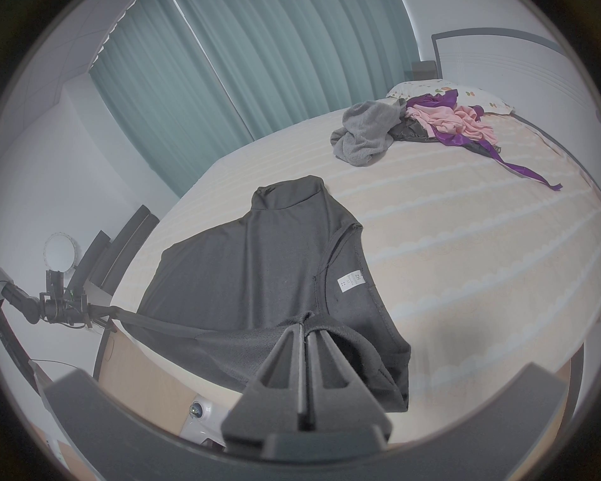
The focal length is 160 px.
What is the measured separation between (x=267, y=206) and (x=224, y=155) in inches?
68.20

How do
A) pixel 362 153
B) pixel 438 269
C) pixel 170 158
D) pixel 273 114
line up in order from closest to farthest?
pixel 438 269, pixel 362 153, pixel 273 114, pixel 170 158

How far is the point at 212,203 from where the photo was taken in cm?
57.4

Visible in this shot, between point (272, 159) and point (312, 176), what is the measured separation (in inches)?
14.82

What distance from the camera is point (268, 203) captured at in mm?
378

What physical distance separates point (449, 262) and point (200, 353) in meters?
0.356

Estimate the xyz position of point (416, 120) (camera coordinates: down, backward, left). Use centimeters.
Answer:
(-34.0, -33.5, -32.7)

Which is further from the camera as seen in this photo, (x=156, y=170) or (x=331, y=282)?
(x=156, y=170)

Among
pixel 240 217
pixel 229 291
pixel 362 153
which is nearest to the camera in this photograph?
pixel 229 291

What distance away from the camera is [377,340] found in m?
0.139

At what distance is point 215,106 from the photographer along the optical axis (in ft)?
3.962

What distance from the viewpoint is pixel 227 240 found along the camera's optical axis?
13.90 inches

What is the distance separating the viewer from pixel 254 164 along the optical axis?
27.14 inches

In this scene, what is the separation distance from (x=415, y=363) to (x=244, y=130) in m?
1.893

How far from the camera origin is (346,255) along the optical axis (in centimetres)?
22.0

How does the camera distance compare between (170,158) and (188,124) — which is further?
(170,158)

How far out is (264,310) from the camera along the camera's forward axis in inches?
8.30

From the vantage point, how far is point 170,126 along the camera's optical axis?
132.7 cm

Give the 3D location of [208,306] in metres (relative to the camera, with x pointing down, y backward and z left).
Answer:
(0.114, -0.249, 0.160)

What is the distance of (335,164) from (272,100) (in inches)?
52.70

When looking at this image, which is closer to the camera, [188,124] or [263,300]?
[263,300]

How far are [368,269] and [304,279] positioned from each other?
86 mm

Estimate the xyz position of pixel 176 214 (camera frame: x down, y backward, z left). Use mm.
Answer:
(-139, -753, 678)
